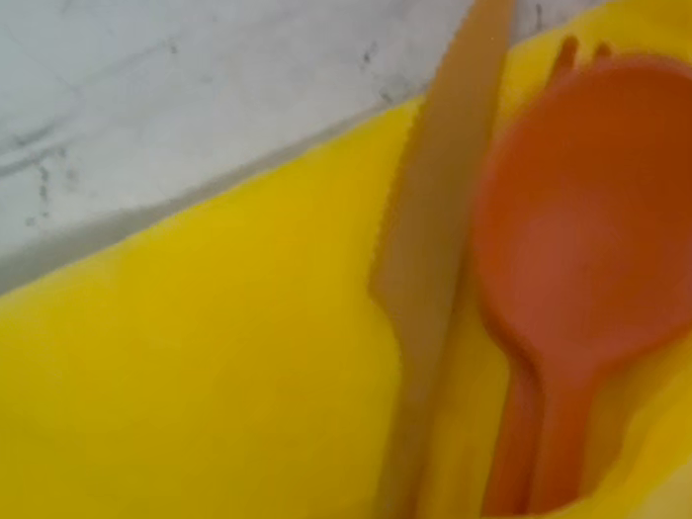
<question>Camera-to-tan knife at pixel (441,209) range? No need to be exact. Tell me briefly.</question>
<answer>Depth: 11 centimeters.</answer>
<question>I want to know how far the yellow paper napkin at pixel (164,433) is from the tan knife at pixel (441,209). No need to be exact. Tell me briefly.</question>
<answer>roughly 6 centimeters</answer>
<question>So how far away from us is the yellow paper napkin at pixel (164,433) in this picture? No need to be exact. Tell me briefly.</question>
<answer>The depth is 12 centimeters.</answer>
